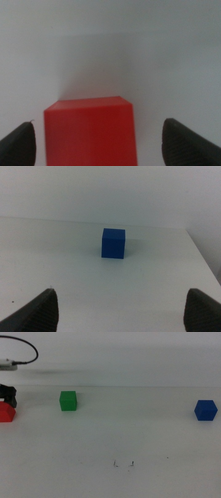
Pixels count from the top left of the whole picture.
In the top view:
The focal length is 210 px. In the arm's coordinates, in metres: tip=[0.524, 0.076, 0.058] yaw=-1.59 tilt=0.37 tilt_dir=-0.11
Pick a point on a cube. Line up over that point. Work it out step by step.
Cube: pixel (89, 133)
Going straight down, the gripper lands at: (99, 132)
Gap right in the image: about -0.006 m
Gap up in the image: about 0.000 m
Image right, in the arm's axes = (cos(yaw), sin(yaw)) = (cos(-1.59), sin(-1.59)) = (-0.019, -1.000)
Image up, in the arm's axes = (-sin(yaw), cos(yaw)) = (1.000, -0.019)
Move = gap right * image right + gap up * image up = -0.006 * (-0.019, -1.000) + 0.000 * (1.000, -0.019) = (0.000, 0.006) m
New position = tip + move = (0.524, 0.076) + (0.000, 0.006) = (0.524, 0.082) m
Distance to move = sqrt(0.000^2 + 0.006^2) = 0.006 m
Lined up before the move (within 0.02 m)? 0.006 < 0.02, so yes
